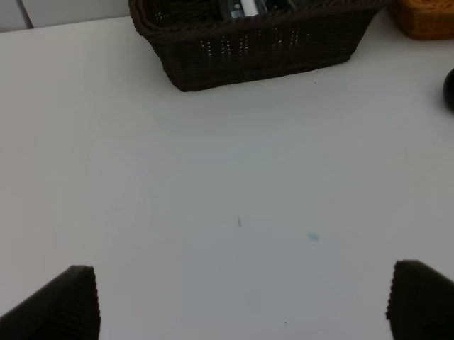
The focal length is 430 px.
Prompt: What forward advance puts the fingertips level with the dark basket at <255, 42>? Give it in metres.
Response: Looks like 0.406 metres.

Prompt: From the wrist cam's point of view, where is the dark basket at <255, 42> relative to the gripper's aim, horizontally and vertically? Give it in metres.
Response: 0.027 metres right and 0.020 metres up in the gripper's frame.

